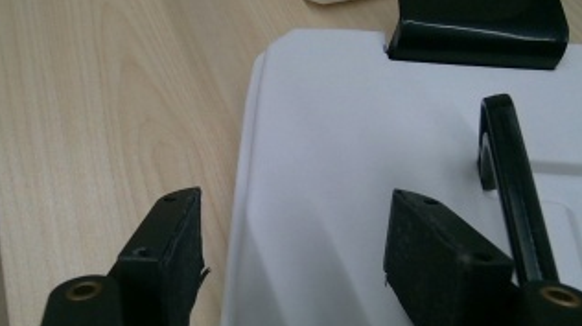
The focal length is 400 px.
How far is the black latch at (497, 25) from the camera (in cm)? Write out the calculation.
True size ≈ 6.6 cm
Endpoints: (398, 19), (567, 30)
Size in the image = √((567 − 398)² + (30 − 19)²) = 169 px
Depth = focal length × true size / size in the image = 400 × 6.6 / 169 = 15.6 cm
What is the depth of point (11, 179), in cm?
16.9
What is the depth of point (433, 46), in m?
0.160
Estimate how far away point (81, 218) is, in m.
0.162
